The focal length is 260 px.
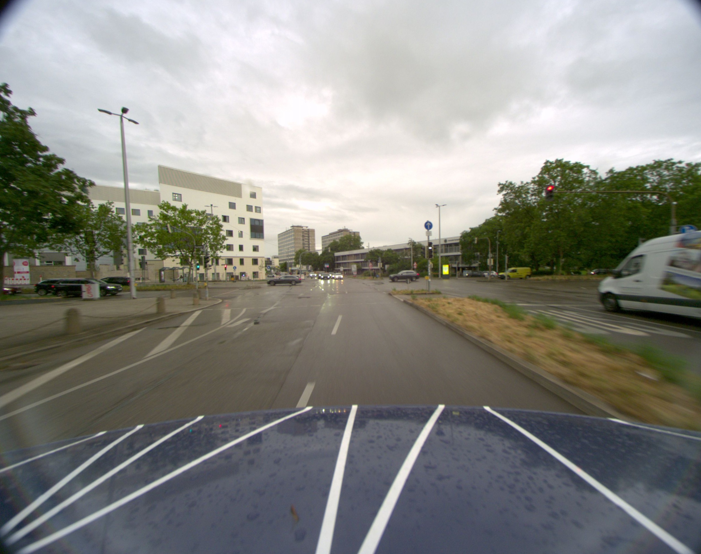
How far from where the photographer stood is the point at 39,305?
15409mm

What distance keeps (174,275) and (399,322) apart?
61.5 metres

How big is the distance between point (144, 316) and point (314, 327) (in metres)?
7.86

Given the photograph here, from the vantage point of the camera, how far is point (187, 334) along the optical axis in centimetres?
810

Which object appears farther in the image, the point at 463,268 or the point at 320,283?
the point at 463,268

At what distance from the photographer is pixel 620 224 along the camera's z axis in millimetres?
27520

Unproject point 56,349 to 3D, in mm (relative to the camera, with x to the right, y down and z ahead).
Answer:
(-6908, 1691, 6181)

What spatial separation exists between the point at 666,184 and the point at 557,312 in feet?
122

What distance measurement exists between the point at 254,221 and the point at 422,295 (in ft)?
218

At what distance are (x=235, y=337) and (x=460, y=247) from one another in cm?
7506

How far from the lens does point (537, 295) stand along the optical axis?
17620 millimetres

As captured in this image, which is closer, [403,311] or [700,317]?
[700,317]

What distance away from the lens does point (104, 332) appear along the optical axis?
25.6ft

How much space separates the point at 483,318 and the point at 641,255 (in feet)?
18.4

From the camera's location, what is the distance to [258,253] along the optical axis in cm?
7397

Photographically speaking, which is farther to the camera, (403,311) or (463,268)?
(463,268)

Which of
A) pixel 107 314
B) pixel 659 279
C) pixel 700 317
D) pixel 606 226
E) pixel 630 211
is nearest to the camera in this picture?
pixel 700 317

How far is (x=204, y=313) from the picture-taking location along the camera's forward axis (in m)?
12.5

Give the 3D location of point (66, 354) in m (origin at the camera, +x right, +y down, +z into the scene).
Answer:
(-6.63, 1.82, 6.14)

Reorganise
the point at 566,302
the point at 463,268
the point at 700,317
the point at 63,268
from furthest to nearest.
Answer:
the point at 463,268 → the point at 63,268 → the point at 566,302 → the point at 700,317

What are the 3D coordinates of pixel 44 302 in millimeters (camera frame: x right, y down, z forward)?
(-18845, 1591, 16221)

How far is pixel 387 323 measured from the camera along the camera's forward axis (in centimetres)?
836

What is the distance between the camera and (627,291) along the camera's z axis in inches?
335
